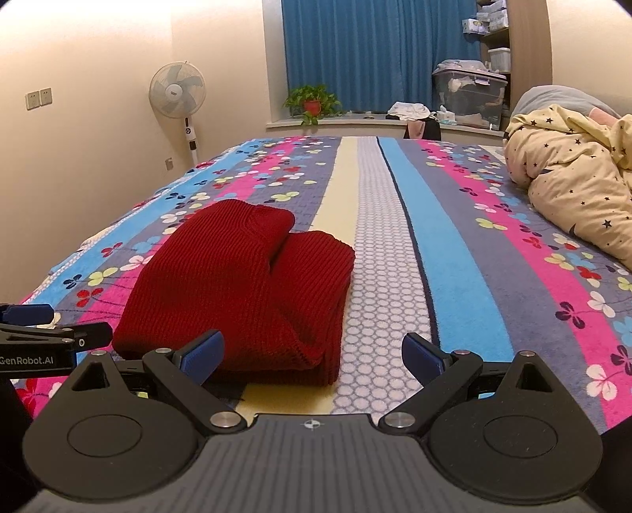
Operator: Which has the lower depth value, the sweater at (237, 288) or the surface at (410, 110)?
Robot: Should be the sweater at (237, 288).
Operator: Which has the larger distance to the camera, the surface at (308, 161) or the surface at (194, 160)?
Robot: Farther: the surface at (194, 160)
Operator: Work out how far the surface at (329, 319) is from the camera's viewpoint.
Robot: 0.29 m from the camera.
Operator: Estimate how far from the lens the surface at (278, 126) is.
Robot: Around 2.05 m.
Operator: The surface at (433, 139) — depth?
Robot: Approximately 1.89 m.
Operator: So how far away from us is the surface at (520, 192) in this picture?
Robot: The surface at (520, 192) sits about 0.81 m away.
